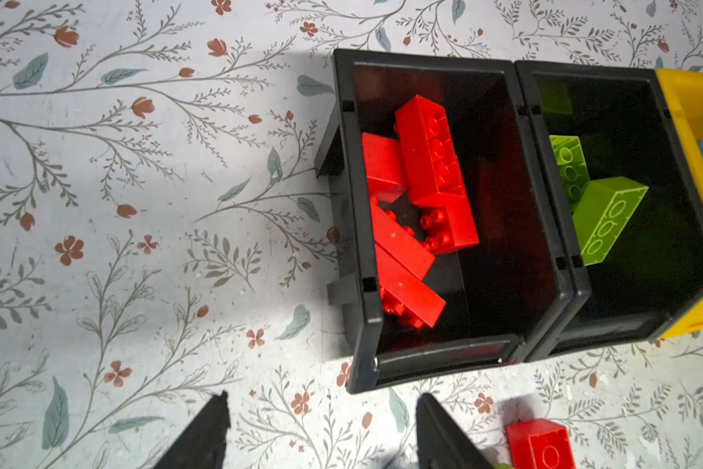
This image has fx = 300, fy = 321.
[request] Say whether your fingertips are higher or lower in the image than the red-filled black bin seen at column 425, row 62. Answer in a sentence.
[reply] The fingertips are lower in the image.
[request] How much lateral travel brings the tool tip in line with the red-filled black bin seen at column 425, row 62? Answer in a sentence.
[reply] The side-to-side move that centers the gripper on the red-filled black bin seen at column 425, row 62 is 2.5 inches to the right.
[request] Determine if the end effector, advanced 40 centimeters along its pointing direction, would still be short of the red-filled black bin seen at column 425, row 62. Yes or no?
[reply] no
